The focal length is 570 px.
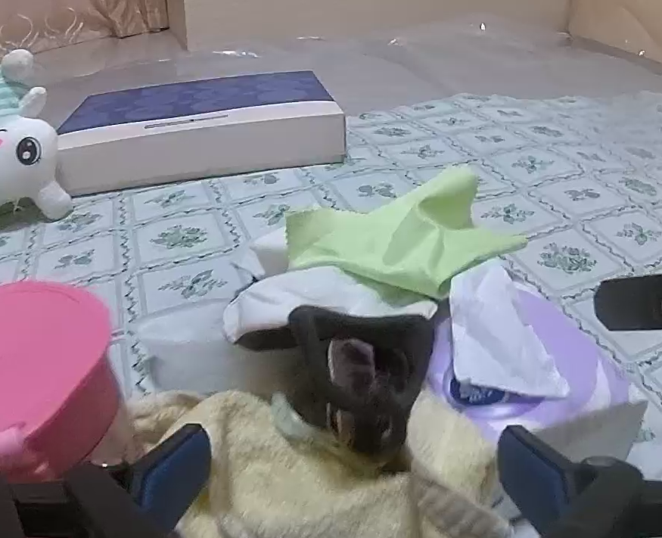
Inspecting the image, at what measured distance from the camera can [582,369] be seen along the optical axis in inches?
9.49

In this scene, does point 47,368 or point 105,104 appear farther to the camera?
point 105,104

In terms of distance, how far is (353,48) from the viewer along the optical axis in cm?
122.8

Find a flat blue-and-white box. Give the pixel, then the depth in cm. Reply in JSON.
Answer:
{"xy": [205, 128], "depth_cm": 60.0}

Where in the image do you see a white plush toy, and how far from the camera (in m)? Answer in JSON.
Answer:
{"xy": [1, 150], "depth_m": 0.502}

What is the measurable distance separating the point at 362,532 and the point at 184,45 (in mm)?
1431

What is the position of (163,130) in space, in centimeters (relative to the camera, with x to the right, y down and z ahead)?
(-18.9, -15.6, 60.0)

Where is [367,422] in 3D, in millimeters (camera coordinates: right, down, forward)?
(14, 61, 220)

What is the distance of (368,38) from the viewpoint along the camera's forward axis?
52.57 inches

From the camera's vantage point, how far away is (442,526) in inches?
7.14

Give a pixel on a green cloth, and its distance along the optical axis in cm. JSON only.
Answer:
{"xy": [402, 249], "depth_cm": 29.9}

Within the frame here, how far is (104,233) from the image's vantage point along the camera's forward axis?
523 millimetres

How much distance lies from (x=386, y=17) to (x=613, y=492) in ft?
5.22

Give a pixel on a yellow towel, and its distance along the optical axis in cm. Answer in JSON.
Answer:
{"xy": [341, 499], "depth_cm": 21.8}

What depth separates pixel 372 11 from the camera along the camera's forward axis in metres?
1.46

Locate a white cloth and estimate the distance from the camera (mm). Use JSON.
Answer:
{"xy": [296, 302], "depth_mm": 244}

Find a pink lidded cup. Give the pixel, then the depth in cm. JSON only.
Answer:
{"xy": [8, 370], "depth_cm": 16.2}

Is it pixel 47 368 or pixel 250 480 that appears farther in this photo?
pixel 250 480

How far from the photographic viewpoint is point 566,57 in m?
1.27

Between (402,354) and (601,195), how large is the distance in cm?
43.5

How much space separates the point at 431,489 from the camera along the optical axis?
0.602 ft

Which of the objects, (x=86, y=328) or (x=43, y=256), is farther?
(x=43, y=256)

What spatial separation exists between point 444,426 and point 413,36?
1.34m
